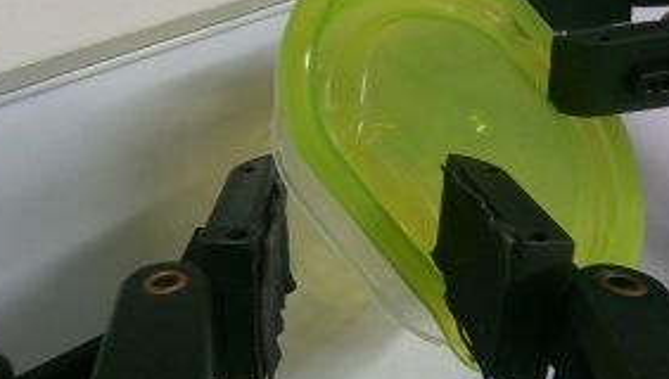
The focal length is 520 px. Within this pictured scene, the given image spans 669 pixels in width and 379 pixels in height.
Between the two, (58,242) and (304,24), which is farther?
(58,242)

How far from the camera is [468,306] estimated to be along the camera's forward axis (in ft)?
0.288

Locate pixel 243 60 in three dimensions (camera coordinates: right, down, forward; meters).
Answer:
(-0.034, -0.047, 0.187)

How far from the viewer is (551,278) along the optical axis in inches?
2.98

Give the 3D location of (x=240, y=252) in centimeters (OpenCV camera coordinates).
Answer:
(-1.3, 0.9, 7.3)

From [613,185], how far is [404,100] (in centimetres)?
5.6

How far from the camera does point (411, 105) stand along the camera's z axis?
125 mm

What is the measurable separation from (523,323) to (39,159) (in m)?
0.128

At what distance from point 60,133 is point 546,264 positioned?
0.132m

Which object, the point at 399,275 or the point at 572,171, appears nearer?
the point at 399,275

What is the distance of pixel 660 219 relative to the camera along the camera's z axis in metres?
0.251

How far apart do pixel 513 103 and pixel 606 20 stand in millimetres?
70

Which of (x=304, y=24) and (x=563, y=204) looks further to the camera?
(x=563, y=204)

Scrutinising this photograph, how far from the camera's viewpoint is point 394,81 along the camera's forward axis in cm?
12.5

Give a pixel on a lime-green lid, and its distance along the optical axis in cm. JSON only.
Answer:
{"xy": [430, 98], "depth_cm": 12.9}

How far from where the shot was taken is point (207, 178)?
15.8 cm

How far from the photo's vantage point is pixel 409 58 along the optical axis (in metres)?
0.130

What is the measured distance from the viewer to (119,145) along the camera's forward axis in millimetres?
151
